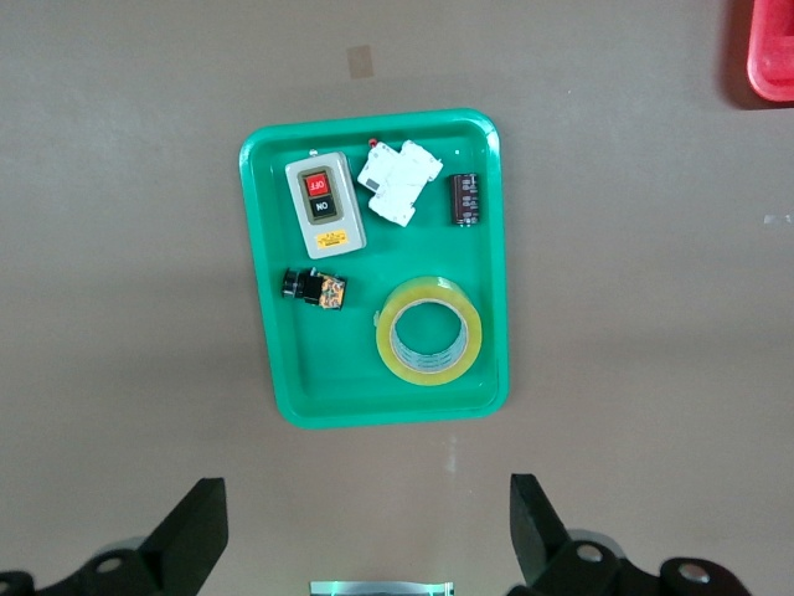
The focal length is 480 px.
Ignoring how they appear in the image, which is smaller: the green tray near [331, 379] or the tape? The tape
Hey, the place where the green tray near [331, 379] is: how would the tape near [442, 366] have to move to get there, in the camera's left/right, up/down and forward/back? Left by 12.6 centimeters, down by 2.1 centimeters, forward by 4.7 centimeters
